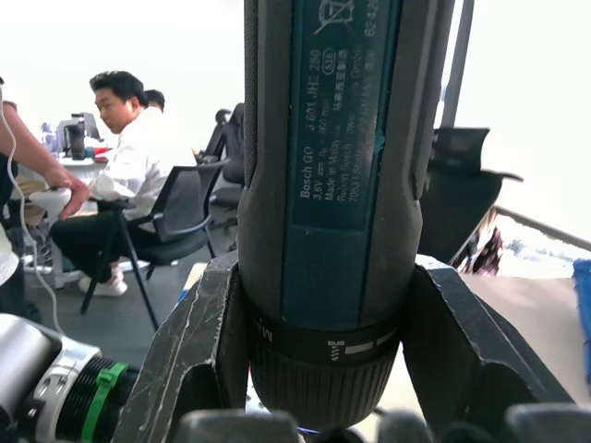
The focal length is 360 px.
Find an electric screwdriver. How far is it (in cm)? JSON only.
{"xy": [339, 117], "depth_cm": 5.9}
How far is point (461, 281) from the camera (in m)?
0.072
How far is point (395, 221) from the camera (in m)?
0.064
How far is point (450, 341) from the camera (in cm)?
6.3
